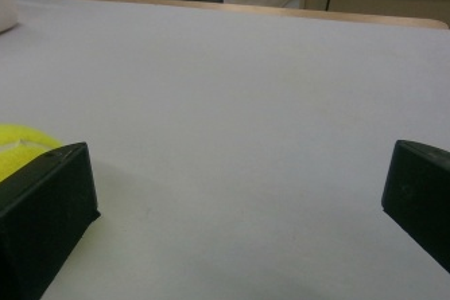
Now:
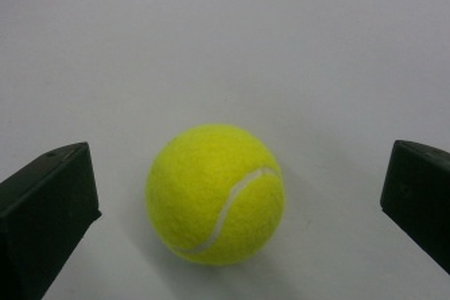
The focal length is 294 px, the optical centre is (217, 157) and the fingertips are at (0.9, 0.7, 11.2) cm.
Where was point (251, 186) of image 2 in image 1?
[0, 155]
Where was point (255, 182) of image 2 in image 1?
[7, 152]
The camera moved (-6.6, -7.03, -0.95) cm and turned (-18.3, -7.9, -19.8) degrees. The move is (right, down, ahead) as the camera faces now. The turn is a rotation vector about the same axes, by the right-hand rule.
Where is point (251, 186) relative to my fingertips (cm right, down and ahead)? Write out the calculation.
In image 1: (0, 155)
Lens distortion: small
Corrected for the turn = (0, 155) rotated by (18.3, 7.9, 19.8) degrees = (70, -5)
Shift in y = -5 - 186 = -191 px
Pixels from centre = -5 - 157 = -162 px
Depth = (focal length * move down - pixels from centre * move ahead) / shift = (294 * (-7.03) - (-162) * (-0.95)) / (-191) = (-2066.82 - 153.9) / (-191) = -2220.72 / (-191) = 11.6 cm
Right of the camera = (x - centre x) * depth / focal length = (251 - 217) * 11.6 / 294 = 1.3 cm
Down from the camera = (y - centre y) * depth / focal length = (186 - 157) * 11.6 / 294 = 1.1 cm
From the fingertips = (right, down, depth) - fingertips = (1.3, 1.1, 11.6) - (0.9, 0.7, 11.2) = (0.4, 0.4, 0.4) cm
Would the fingertips close on that exact spot? yes
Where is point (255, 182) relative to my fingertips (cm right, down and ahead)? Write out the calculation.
In image 1: (7, 152)
Lens distortion: small
Corrected for the turn = (7, 152) rotated by (18.3, 7.9, 19.8) degrees = (76, -6)
Shift in y = -6 - 182 = -188 px
Pixels from centre = -6 - 157 = -163 px
Depth = (focal length * move down - pixels from centre * move ahead) / shift = (294 * (-7.03) - (-163) * (-0.95)) / (-188) = (-2066.82 - 154.85) / (-188) = -2221.67 / (-188) = 11.8 cm
Right of the camera = (x - centre x) * depth / focal length = (255 - 217) * 11.8 / 294 = 1.5 cm
Down from the camera = (y - centre y) * depth / focal length = (182 - 157) * 11.8 / 294 = 1.0 cm
From the fingertips = (right, down, depth) - fingertips = (1.5, 1.0, 11.8) - (0.9, 0.7, 11.2) = (0.6, 0.3, 0.6) cm
Would the fingertips close on that exact spot? yes
